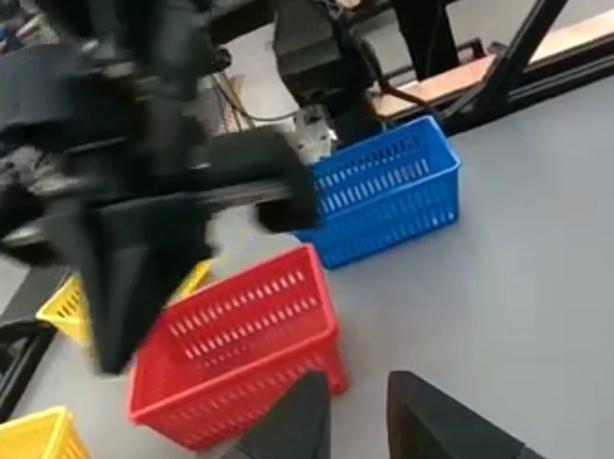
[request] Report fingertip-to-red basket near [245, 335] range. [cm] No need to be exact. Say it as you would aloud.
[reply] Forty-one centimetres
